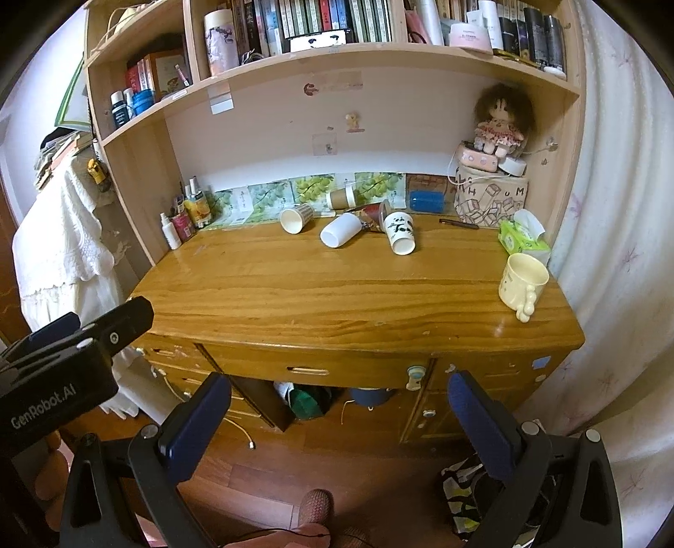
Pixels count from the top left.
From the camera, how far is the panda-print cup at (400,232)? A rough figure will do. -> Estimated at 55 cm.
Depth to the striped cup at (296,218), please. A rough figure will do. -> Maybe 67 cm.
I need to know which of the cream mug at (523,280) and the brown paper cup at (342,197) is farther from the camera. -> The brown paper cup lies farther out.
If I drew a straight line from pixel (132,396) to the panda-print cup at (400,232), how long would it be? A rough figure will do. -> I'd say 103 cm.
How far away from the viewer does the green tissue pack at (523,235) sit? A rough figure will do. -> I'd estimate 48 cm.
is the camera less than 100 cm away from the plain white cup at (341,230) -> Yes
